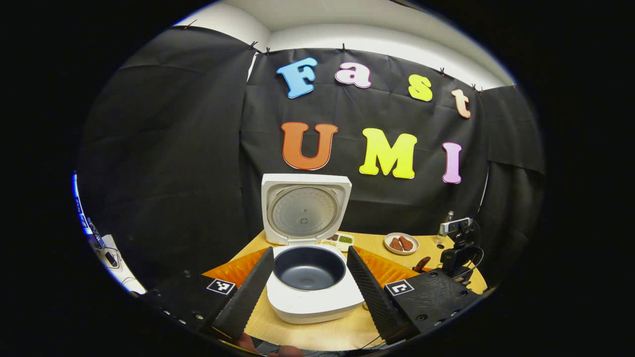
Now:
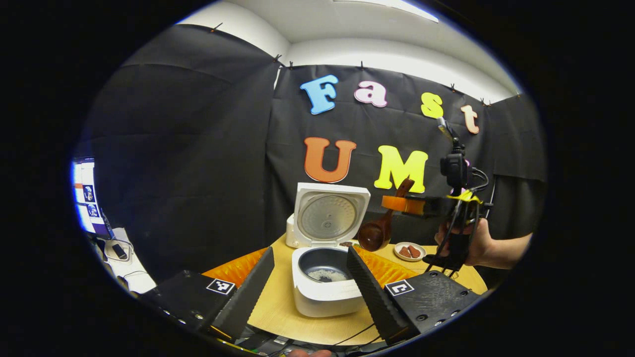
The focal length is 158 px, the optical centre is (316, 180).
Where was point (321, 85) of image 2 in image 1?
[299, 68]
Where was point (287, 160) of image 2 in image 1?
[264, 148]
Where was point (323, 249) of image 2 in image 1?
[302, 248]
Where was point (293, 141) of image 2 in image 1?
[269, 128]
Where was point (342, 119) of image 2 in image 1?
[322, 101]
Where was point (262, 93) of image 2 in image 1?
[235, 80]
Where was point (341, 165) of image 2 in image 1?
[322, 151]
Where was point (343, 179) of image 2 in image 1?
[325, 166]
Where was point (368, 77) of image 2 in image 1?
[350, 59]
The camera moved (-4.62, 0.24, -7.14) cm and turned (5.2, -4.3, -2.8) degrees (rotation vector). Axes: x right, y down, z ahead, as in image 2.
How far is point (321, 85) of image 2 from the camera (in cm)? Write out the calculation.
Same point in image 1: (299, 68)
Lens distortion: too large to triangulate
Estimated depth: about 90.8 cm
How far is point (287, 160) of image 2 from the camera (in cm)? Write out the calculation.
Same point in image 1: (264, 148)
Lens distortion: too large to triangulate
Estimated depth: about 95.8 cm
